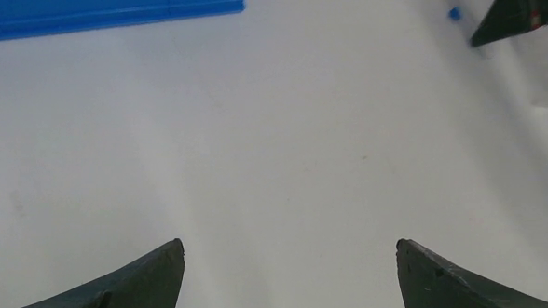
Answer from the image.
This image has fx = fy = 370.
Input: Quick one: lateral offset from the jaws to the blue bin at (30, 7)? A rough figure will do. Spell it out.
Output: Left: twenty-four centimetres.
